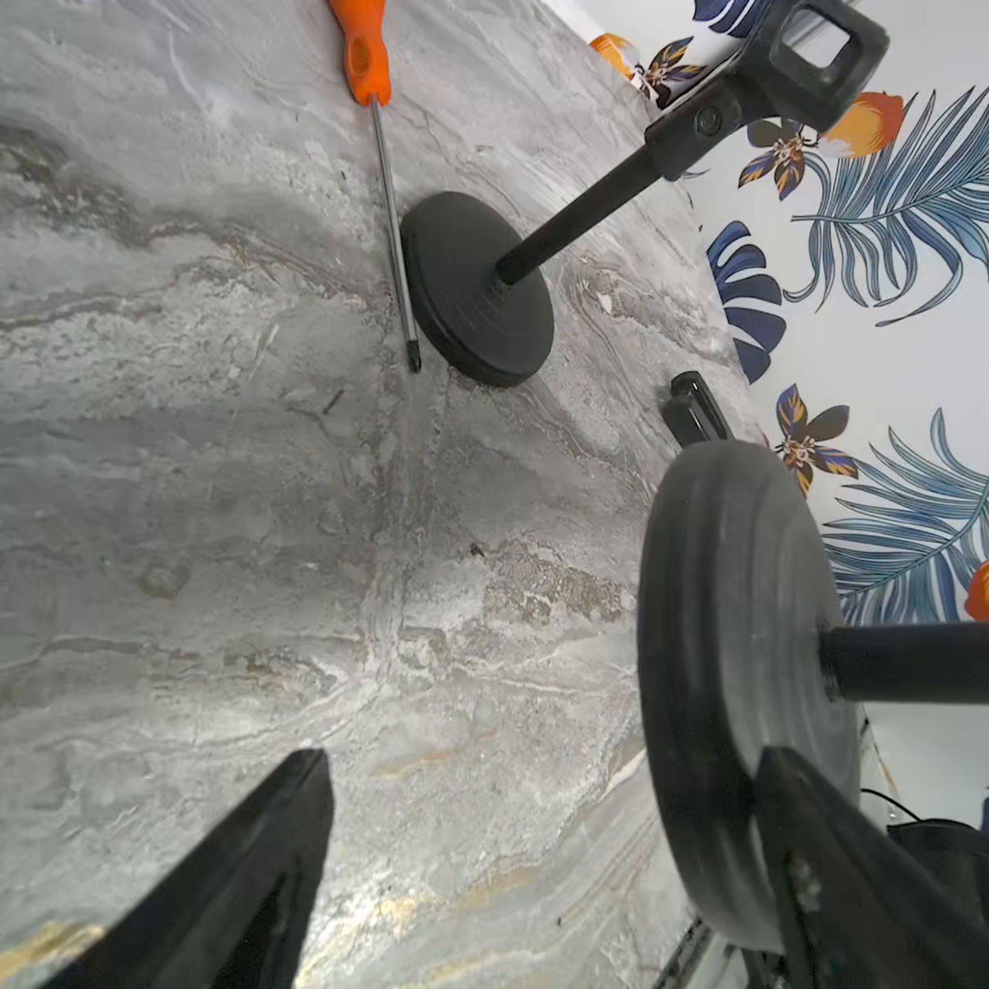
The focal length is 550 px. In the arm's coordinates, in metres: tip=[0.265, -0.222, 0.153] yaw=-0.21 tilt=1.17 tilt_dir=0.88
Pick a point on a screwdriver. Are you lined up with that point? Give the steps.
Screwdriver: at (358, 67)
Going straight down, the gripper lands at: (229, 780)
Offset right in the image ≈ -0.021 m, after correcting for the viewing angle (in raw pixels, the point is right of the landing spot)
Offset up in the image ≈ 0.321 m
Image right, in the arm's axes = (cos(yaw), sin(yaw)) = (cos(-0.21), sin(-0.21)) = (0.978, -0.208)
Image up, in the arm's axes = (-sin(yaw), cos(yaw)) = (0.208, 0.978)
Move = offset right × image right + offset up × image up = -0.021 × (0.978, -0.208) + 0.321 × (0.208, 0.978) = (0.046, 0.318) m
Target = tip + move = (0.265, -0.222) + (0.046, 0.318) = (0.311, 0.096) m
Length of the move = √(0.046² + 0.318²) = 0.321 m
Lined up (within 0.02 m)? 0.321 ≥ 0.02, so no
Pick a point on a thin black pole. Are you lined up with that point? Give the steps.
Thin black pole: at (633, 173)
Going straight down, the gripper lands at: (229, 780)
Offset right in the image ≈ 0.074 m
Offset up in the image ≈ 0.237 m
Image right, in the arm's axes = (cos(yaw), sin(yaw)) = (cos(-0.21), sin(-0.21)) = (0.978, -0.208)
Image up, in the arm's axes = (-sin(yaw), cos(yaw)) = (0.208, 0.978)
Move = offset right × image right + offset up × image up = 0.074 × (0.978, -0.208) + 0.237 × (0.208, 0.978) = (0.122, 0.216) m
Target = tip + move = (0.265, -0.222) + (0.122, 0.216) = (0.387, -0.006) m
Length of the move = √(0.122² + 0.216²) = 0.248 m
Lined up (within 0.02 m)? 0.248 ≥ 0.02, so no
